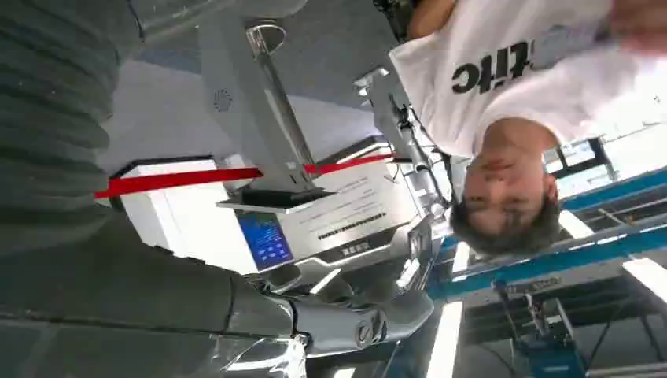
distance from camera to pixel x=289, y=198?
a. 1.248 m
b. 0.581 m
a

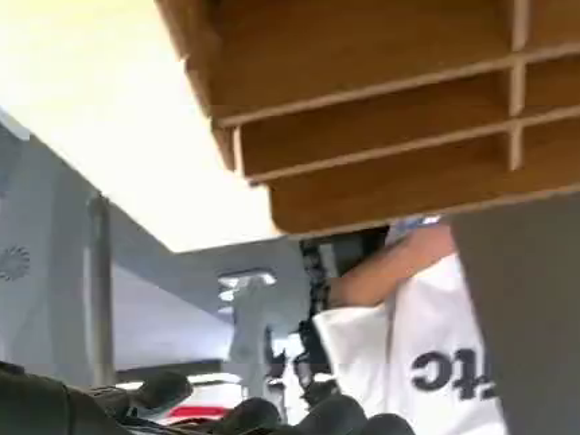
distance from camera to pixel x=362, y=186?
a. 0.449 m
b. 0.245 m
b

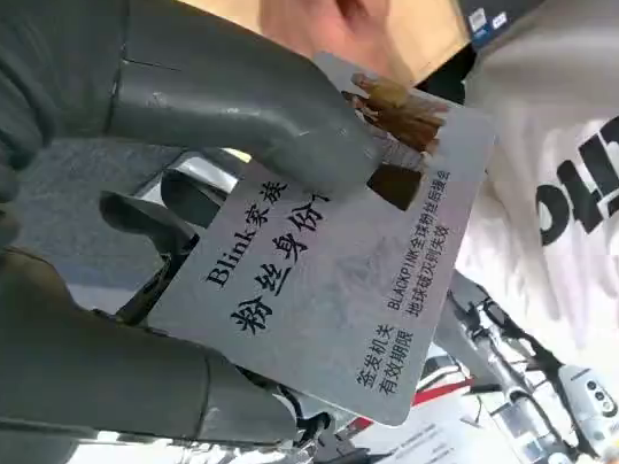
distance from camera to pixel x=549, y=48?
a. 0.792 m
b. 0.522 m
b

